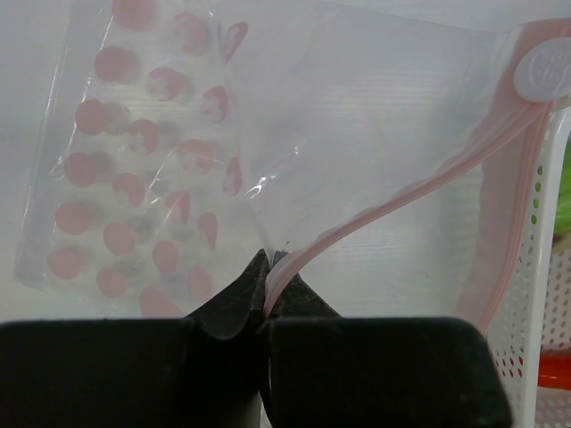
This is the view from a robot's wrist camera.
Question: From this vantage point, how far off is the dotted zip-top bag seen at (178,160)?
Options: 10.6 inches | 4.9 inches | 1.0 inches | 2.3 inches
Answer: 10.6 inches

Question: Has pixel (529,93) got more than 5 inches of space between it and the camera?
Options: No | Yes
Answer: Yes

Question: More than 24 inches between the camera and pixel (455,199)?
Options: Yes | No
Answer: No

